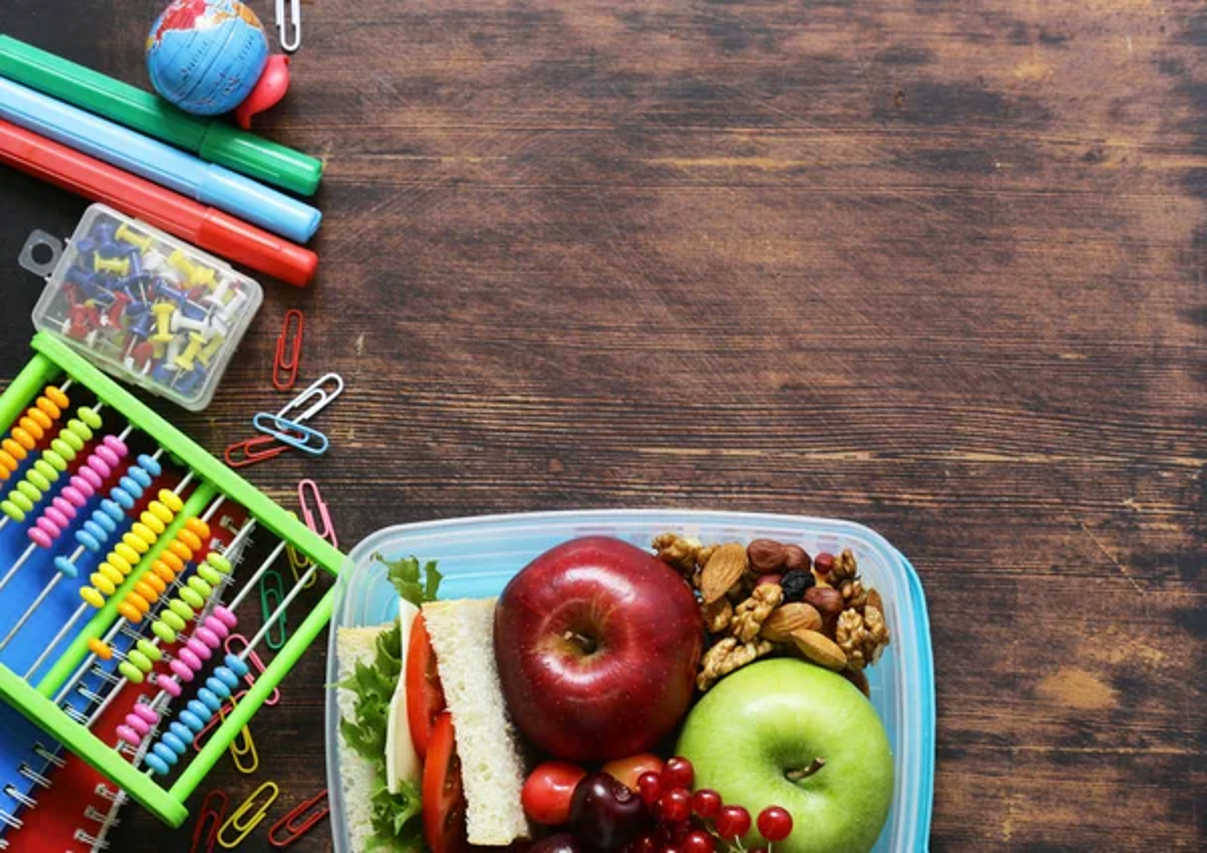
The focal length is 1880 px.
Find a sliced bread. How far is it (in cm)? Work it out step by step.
Pixel: (479, 719)
Endpoints: (455, 600), (503, 845)
Apparent size = sqrt((503 - 455)^2 + (845 - 600)^2) = 250 px
Physical size ≈ 8.2 cm
Depth = focal length * physical size / apparent size = 1880 * 8.2 / 250 = 61.7 cm
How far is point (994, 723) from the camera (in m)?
0.67
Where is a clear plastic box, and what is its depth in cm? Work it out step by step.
Pixel: (143, 304)
Endpoints: (27, 244), (234, 353)
Apparent size = sqrt((234 - 27)^2 + (353 - 244)^2) = 234 px
Physical size ≈ 8.2 cm
Depth = focal length * physical size / apparent size = 1880 * 8.2 / 234 = 65.9 cm
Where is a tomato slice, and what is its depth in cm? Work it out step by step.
Pixel: (423, 687)
Endpoints: (421, 614), (423, 757)
Apparent size = sqrt((423 - 421)^2 + (757 - 614)^2) = 143 px
Physical size ≈ 4.7 cm
Depth = focal length * physical size / apparent size = 1880 * 4.7 / 143 = 61.8 cm
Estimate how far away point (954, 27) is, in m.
0.68
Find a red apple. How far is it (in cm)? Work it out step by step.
Pixel: (596, 648)
Endpoints: (592, 759), (602, 538)
Apparent size = sqrt((602 - 592)^2 + (759 - 538)^2) = 221 px
Physical size ≈ 7.1 cm
Depth = focal length * physical size / apparent size = 1880 * 7.1 / 221 = 60.4 cm
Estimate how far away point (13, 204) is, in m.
0.68
